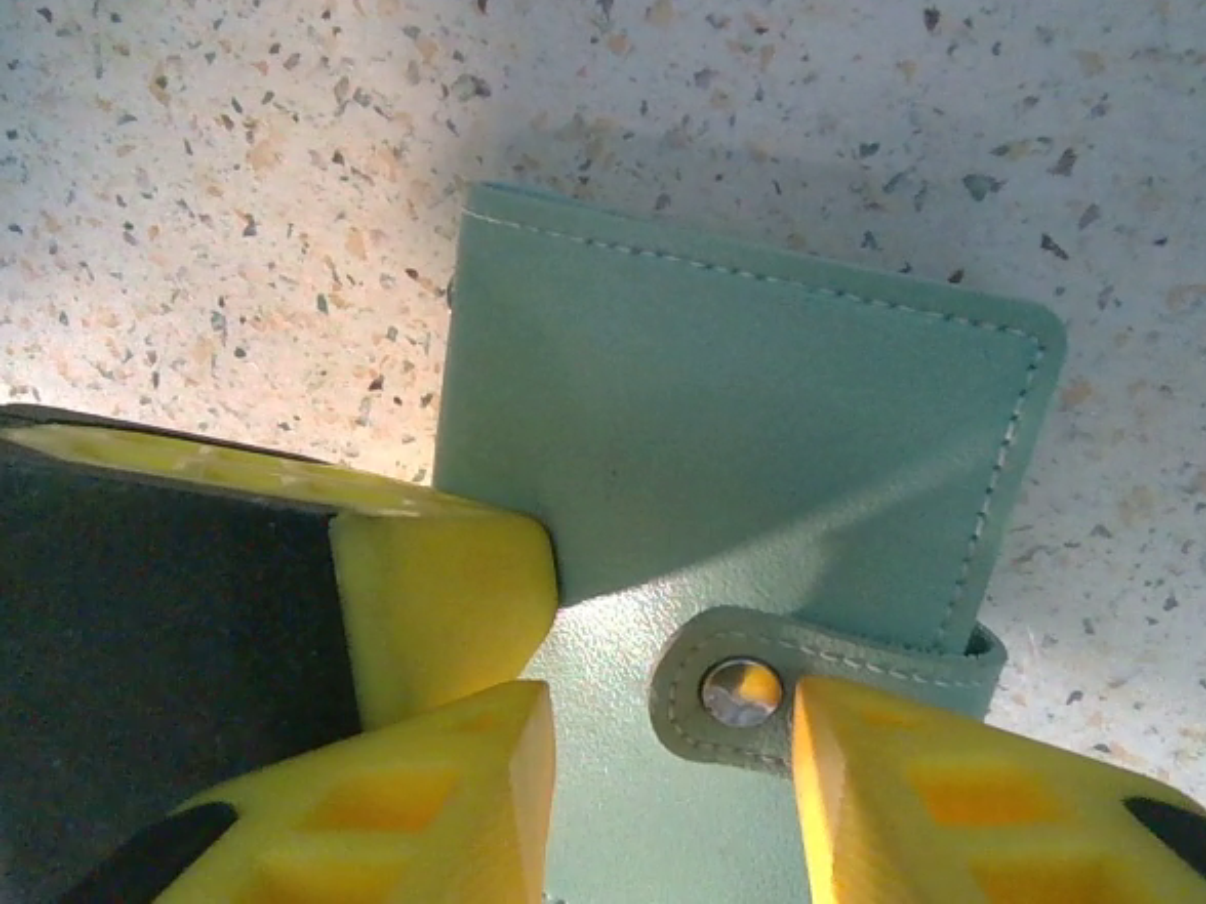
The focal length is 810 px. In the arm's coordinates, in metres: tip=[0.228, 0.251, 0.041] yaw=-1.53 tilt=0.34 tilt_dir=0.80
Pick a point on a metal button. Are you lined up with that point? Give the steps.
Metal button: at (741, 689)
Spot straight below the gripper: (684, 685)
Error right in the image ≈ 0.007 m
Error up in the image ≈ 0.000 m
Image right, in the arm's axes = (cos(yaw), sin(yaw)) = (cos(-1.53), sin(-1.53)) = (0.041, -0.999)
Image up, in the arm's axes = (-sin(yaw), cos(yaw)) = (0.999, 0.041)
Move = error right × image right + error up × image up = 0.007 × (0.041, -0.999) + 0.000 × (0.999, 0.041) = (0.000, -0.007) m
Goal = tip + move = (0.228, 0.251) + (0.000, -0.007) = (0.228, 0.244) m
Distance to move = √(0.000² + (-0.007)²) = 0.007 m
Lined up (within 0.02 m)? 0.007 < 0.02, so yes
